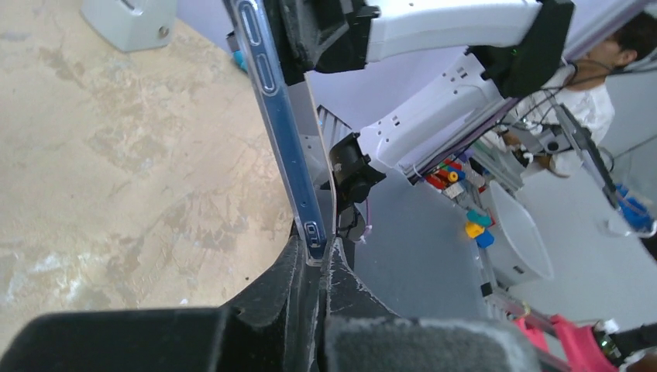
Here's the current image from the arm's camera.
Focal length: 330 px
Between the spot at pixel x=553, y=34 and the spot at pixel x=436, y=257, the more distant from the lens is the spot at pixel x=436, y=257.
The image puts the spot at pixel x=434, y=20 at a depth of 31.6 cm.
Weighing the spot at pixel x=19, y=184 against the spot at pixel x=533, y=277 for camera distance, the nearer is the spot at pixel x=19, y=184.
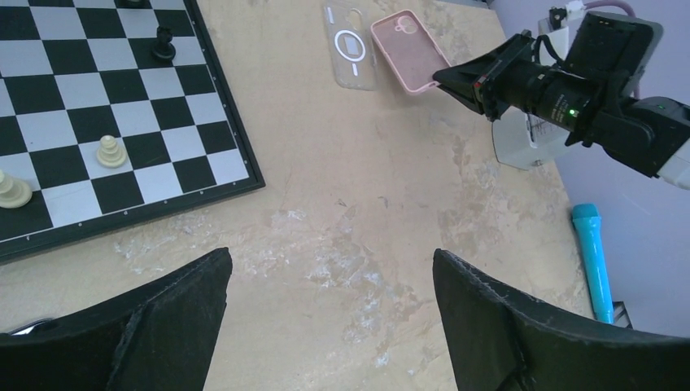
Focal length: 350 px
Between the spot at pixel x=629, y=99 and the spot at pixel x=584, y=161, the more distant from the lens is the spot at pixel x=584, y=161.
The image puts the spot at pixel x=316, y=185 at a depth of 45.6 cm.
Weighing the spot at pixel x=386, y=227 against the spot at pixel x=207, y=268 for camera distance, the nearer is the spot at pixel x=207, y=268.
